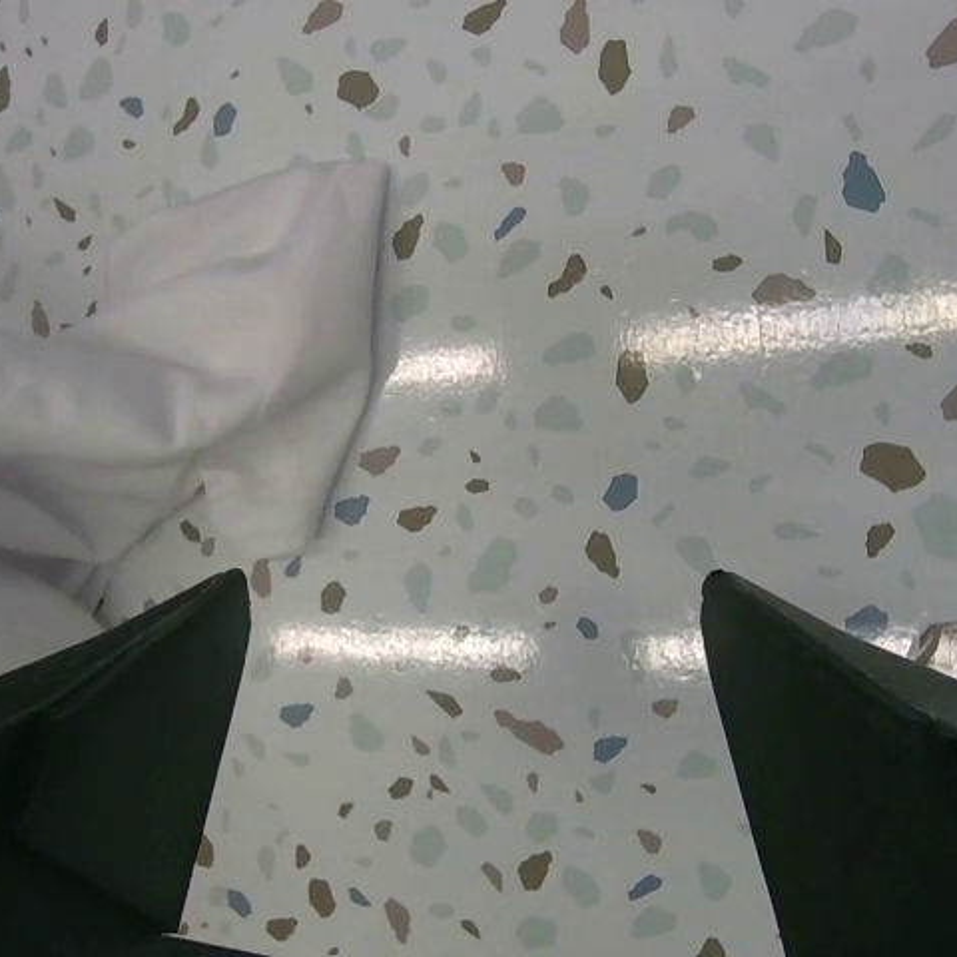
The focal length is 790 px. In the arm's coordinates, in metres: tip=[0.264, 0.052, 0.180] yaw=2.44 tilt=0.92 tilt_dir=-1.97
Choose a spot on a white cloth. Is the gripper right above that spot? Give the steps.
White cloth: pixel (0, 459)
Going straight down, the gripper lands at: (635, 528)
Error right in the image ≈ -0.252 m
Error up in the image ≈ 0.028 m
Image right, in the arm's axes = (cos(yaw), sin(yaw)) = (cos(2.44), sin(2.44)) = (-0.764, 0.645)
Image up, in the arm's axes = (-sin(yaw), cos(yaw)) = (-0.645, -0.764)
Move = error right × image right + error up × image up = -0.252 × (-0.764, 0.645) + 0.028 × (-0.645, -0.764) = (0.174, -0.184) m
Goal = tip + move = (0.264, 0.052) + (0.174, -0.184) = (0.438, -0.132) m
Length of the move = √(0.174² + (-0.184)²) = 0.253 m
Lined up (within 0.02 m)? 0.253 ≥ 0.02, so no
